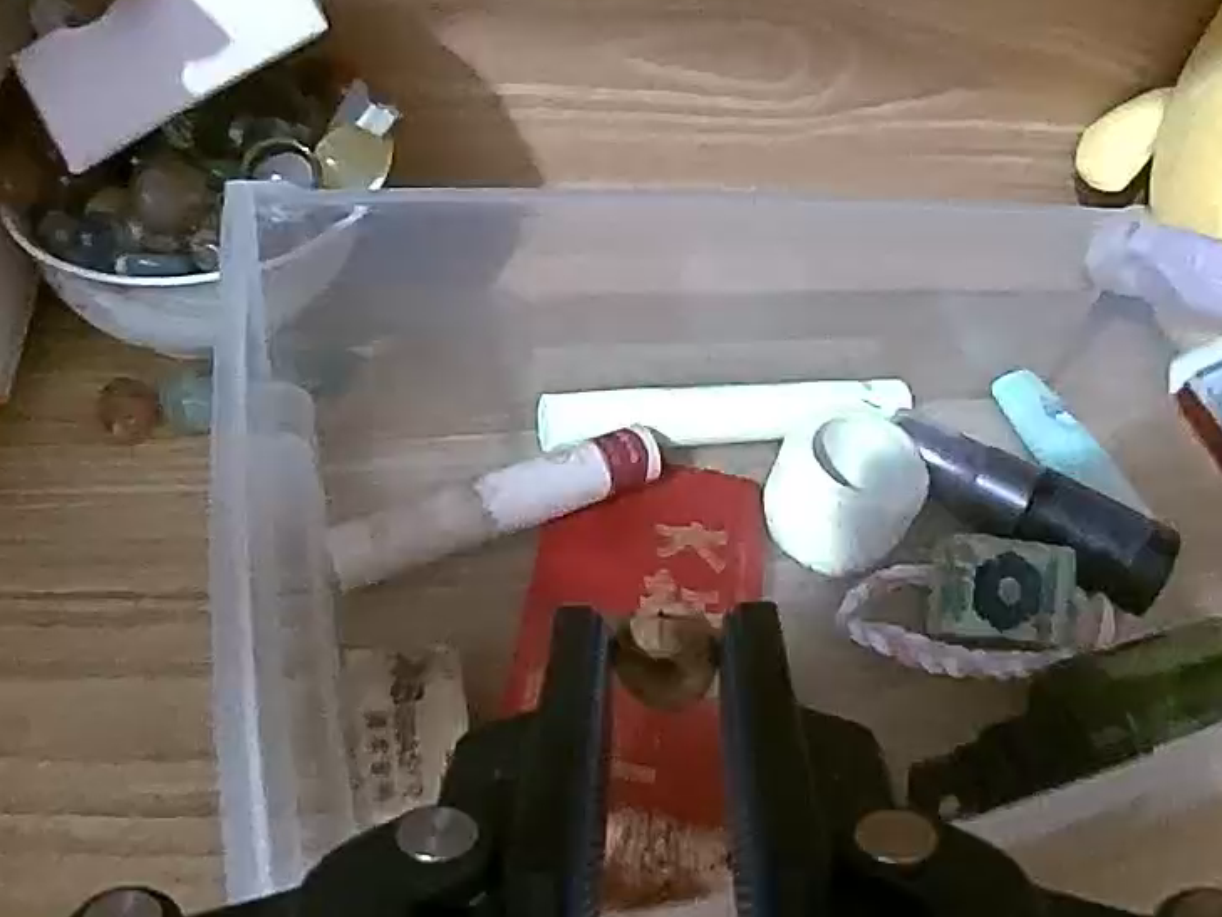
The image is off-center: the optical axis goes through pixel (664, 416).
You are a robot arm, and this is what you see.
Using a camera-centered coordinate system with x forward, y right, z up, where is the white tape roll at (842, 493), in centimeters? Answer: (24.4, 4.1, -2.7)
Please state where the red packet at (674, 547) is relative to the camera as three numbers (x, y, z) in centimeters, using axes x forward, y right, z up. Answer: (24.6, 0.1, -4.0)
